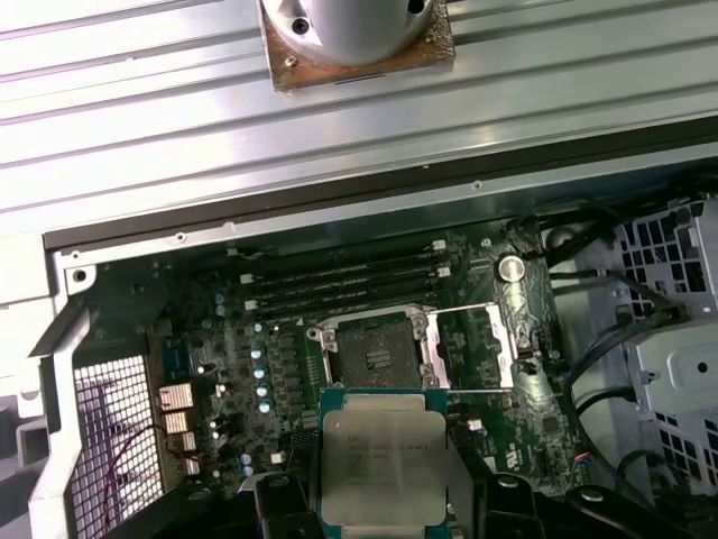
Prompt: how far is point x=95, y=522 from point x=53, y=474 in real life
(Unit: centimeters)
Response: ~5.0 centimeters.

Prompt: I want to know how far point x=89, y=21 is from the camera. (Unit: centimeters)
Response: ~39.1 centimeters.

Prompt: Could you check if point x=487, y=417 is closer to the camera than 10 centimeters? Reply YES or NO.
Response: NO.

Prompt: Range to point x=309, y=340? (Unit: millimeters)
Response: ~346 millimeters.

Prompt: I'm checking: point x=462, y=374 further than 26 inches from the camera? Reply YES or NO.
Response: NO.

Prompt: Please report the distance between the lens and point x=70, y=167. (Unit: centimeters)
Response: ~38.3 centimeters.

